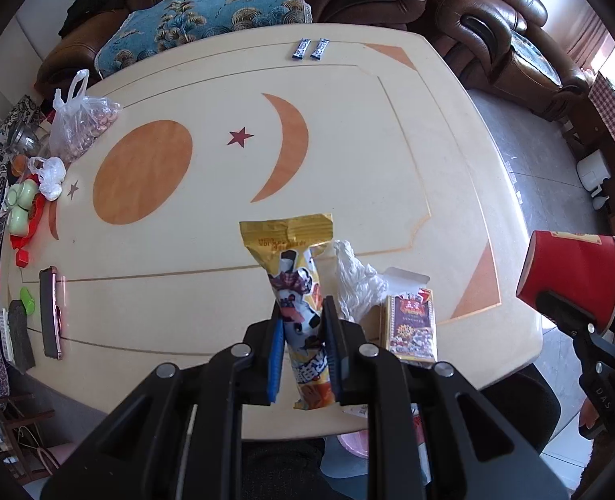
| snack wrapper pixel | (301, 307) |
| farther from viewpoint the spot at (273, 86) vs the spot at (378, 228) | the spot at (273, 86) |
| range to the small purple box | 22.0 cm |
| point-to-point distance the spot at (297, 201)–the spot at (169, 300) | 20.3 cm |
| depth of the crumpled white tissue at pixel (356, 283) | 24.7 cm |
